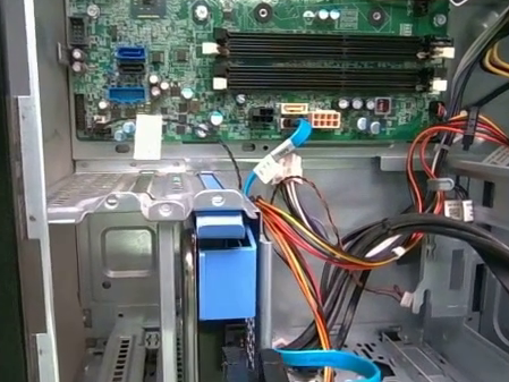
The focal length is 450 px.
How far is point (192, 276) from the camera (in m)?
0.167
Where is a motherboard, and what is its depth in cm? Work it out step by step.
Location: (236, 27)
Edge pixels: (67, 29), (446, 29)
Span in the image = 446 - 67 = 379 px
Physical span: about 24.5 cm
Depth = focal length * physical span / span in the image = 450 * 24.5 / 379 = 29.1 cm
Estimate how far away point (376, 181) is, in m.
0.323
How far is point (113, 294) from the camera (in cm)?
31.8
